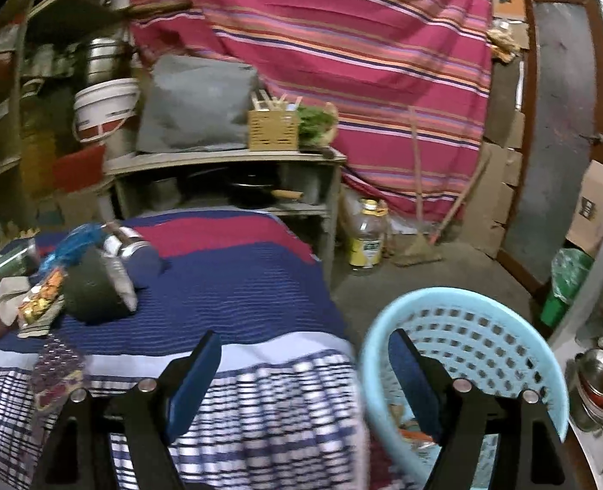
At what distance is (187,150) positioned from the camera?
80.9cm

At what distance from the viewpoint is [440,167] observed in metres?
1.26

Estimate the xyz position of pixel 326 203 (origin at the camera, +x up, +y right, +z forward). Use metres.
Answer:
(0.141, 0.085, 0.874)

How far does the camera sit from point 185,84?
683 mm

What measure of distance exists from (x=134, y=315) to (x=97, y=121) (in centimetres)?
92.3

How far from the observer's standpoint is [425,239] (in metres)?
1.32

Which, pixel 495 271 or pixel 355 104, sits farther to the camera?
pixel 495 271

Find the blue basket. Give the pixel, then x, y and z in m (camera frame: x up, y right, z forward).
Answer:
[495,318], at (-0.089, 0.249, 0.260)

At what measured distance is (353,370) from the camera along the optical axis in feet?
0.66

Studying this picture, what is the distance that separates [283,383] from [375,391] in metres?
0.07

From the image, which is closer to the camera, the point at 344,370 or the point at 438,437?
the point at 438,437

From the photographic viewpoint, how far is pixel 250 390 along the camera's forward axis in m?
0.18

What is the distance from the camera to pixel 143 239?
297mm

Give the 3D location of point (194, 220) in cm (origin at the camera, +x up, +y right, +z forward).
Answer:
(4.4, -18.3, 42.5)

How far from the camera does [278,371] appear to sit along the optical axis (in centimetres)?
19.7

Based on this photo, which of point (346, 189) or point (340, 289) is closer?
point (340, 289)

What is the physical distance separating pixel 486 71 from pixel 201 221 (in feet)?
5.43

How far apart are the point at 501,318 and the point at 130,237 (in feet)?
1.60
